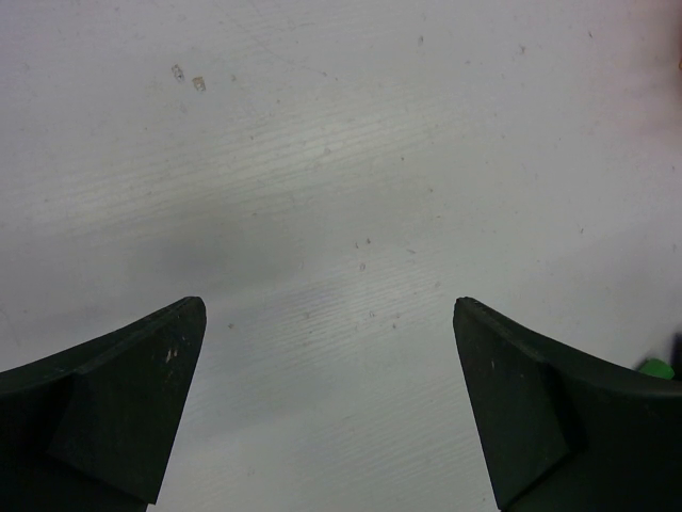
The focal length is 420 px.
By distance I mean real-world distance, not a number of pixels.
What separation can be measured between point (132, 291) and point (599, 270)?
320 mm

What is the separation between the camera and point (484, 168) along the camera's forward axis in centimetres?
27.2

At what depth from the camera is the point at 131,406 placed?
3.94 inches

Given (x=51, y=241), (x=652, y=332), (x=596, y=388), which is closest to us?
(x=596, y=388)

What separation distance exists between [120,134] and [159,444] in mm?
158

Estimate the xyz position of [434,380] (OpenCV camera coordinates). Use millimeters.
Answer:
(61, 80, 281)

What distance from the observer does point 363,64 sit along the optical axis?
0.786ft

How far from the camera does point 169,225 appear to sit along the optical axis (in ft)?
0.72

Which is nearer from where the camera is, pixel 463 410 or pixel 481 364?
pixel 481 364

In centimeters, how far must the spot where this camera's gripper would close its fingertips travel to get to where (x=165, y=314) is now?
5.4

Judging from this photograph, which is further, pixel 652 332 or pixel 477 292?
pixel 652 332

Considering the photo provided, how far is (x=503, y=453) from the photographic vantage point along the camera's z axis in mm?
105

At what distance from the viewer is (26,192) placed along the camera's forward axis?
7.76 inches

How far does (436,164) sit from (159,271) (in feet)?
0.57

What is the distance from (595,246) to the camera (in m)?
0.31

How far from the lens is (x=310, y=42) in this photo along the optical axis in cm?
22.9

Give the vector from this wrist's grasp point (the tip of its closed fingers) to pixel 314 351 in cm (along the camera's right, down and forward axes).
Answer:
(-1.2, 3.8, 10.3)

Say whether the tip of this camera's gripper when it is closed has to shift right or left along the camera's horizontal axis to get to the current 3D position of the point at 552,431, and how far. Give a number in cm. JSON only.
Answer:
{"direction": "right", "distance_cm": 4.6}

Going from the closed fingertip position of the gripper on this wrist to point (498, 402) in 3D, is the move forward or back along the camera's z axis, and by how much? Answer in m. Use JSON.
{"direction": "back", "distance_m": 0.042}

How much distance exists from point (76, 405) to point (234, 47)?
0.20 m

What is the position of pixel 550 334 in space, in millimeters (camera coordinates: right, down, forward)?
(153, 54, 307)

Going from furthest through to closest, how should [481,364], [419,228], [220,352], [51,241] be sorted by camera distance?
[419,228]
[220,352]
[51,241]
[481,364]

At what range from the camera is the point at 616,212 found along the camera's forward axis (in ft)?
1.02

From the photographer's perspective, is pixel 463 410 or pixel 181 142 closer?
pixel 181 142

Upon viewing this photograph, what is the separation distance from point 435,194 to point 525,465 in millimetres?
194

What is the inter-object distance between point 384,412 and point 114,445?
204mm

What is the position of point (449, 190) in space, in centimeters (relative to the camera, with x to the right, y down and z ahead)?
(6.7, -4.6, 26.6)
